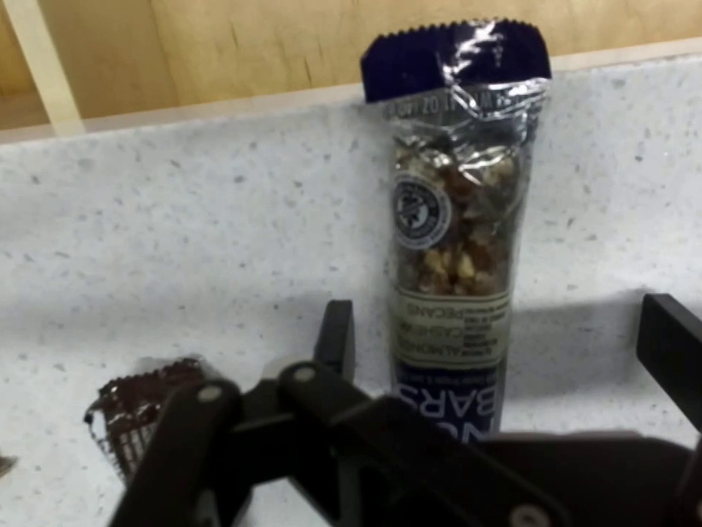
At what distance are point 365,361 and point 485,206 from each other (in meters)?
0.071

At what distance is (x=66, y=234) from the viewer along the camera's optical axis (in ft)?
0.548

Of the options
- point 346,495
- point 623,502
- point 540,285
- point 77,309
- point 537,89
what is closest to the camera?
point 623,502

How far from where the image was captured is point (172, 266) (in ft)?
0.551

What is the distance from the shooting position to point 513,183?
0.130 metres

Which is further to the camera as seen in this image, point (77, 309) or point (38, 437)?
point (38, 437)

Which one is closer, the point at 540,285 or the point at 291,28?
the point at 540,285

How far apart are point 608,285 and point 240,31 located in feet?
0.735

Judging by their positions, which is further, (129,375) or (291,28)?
(291,28)

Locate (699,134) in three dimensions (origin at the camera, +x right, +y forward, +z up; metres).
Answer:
(0.092, 0.133, 0.034)

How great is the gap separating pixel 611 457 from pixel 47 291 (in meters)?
0.167

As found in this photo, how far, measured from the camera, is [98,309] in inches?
6.99

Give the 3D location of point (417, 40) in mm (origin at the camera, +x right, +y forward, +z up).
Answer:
(16, 127, 53)

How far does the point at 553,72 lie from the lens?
0.132 metres

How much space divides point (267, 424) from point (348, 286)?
6.5 centimetres

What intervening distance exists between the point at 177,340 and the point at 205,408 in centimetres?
8.1

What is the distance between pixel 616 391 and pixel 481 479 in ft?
0.389

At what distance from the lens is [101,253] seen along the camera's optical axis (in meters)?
0.168

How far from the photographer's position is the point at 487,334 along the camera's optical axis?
0.145 metres

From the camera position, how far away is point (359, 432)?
89 mm

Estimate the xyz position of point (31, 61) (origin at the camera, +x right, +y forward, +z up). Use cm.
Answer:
(-11.9, 21.0, 7.5)

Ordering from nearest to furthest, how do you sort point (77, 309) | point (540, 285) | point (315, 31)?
point (540, 285)
point (77, 309)
point (315, 31)

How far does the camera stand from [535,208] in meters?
0.147
